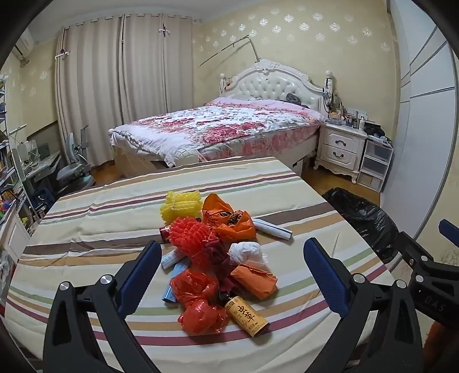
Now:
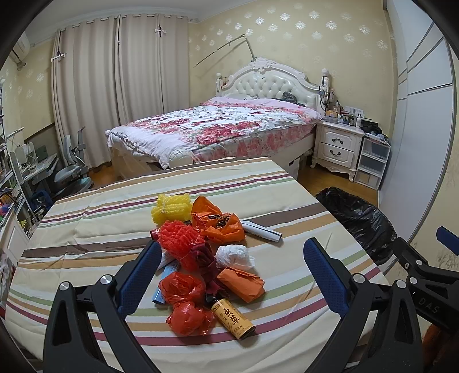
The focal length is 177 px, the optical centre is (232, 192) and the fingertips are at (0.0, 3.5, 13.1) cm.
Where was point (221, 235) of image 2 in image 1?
[233, 232]
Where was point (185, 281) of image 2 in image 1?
[199, 278]
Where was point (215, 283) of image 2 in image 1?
[229, 280]
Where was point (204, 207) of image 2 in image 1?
[215, 205]
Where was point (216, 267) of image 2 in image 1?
[229, 264]
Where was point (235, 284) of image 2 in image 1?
[249, 281]
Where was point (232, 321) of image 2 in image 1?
[247, 318]
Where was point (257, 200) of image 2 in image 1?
[266, 199]
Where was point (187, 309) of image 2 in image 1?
[201, 307]
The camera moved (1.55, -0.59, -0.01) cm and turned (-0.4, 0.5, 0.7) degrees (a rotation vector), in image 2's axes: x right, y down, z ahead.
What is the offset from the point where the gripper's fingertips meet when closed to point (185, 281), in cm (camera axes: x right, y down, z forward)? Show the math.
In image 1: (199, 278)
Lens distortion: too large to triangulate
Depth by eye ≈ 17.2 cm
Right of the camera ≈ -5.1 cm
Down from the camera ≈ 9.7 cm
Offset = (right, down, depth) - fingertips = (-5.1, 9.7, 17.2) - (0.0, 3.5, 13.1) = (-5.1, 6.2, 4.1) cm
Would closing now pinch that exact spot? no
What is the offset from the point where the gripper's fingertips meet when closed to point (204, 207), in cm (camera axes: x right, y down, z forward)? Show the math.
In image 1: (215, 205)
Lens distortion: small
Corrected for the turn = (215, 205) rotated by (0.4, -0.5, -0.7) degrees = (214, 204)
Disparity in x = 214 - 204 = 10 px
Pixels from centre = 214 - 232 = -18 px
Depth = (focal length × move right - pixels from centre × move ahead) / disparity = (177 × 1.55 - (-18) × (-0.01)) / 10 = (274.35 - 0.18) / 10 = 274.17 / 10 = 27.4 cm
Right of the camera = (x - centre x) × depth / focal length = (204 - 232) × 27.4 / 177 = -4.3 cm
Down from the camera = (y - centre y) × depth / focal length = (207 - 192) × 27.4 / 177 = 2.3 cm
Offset = (right, down, depth) - fingertips = (-4.3, 2.3, 27.4) - (0.0, 3.5, 13.1) = (-4.3, -1.2, 14.3) cm
Would closing now pinch that exact spot? no
